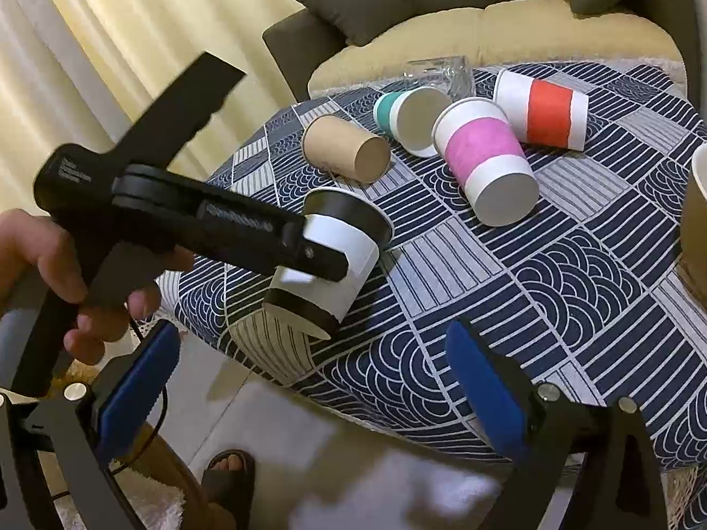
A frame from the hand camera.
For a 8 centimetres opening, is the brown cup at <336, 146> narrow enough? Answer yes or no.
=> yes
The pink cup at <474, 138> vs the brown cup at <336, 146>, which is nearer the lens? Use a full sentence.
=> Of the pink cup at <474, 138> and the brown cup at <336, 146>, the shallower in depth is the pink cup.
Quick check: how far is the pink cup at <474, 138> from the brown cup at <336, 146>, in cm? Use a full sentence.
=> The direct distance between the pink cup at <474, 138> and the brown cup at <336, 146> works out to 15.6 centimetres.
